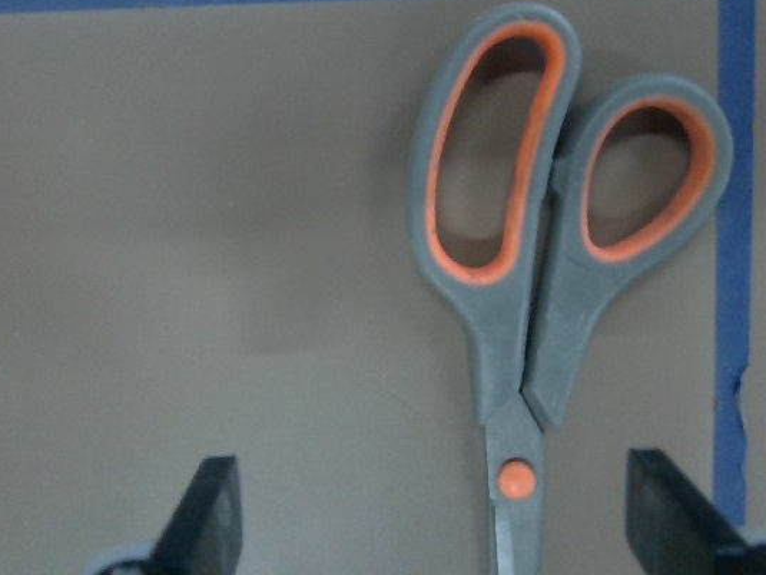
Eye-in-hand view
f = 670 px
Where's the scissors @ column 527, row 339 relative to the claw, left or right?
right

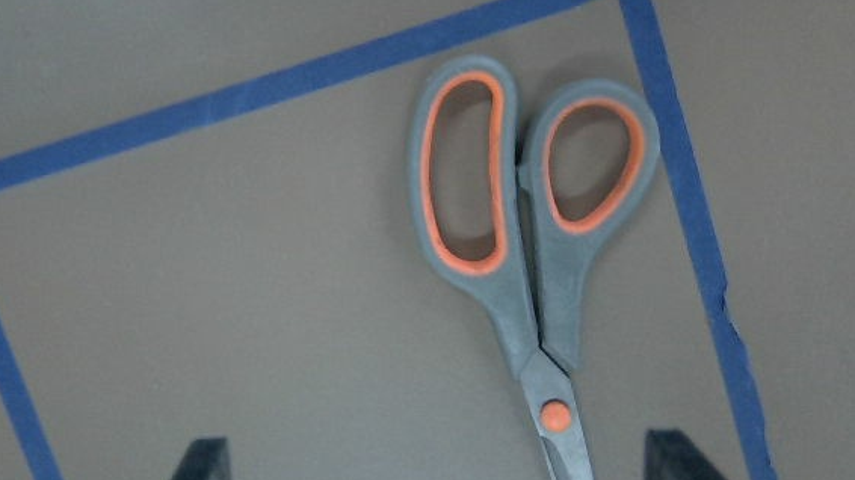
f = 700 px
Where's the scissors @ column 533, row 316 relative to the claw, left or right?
right

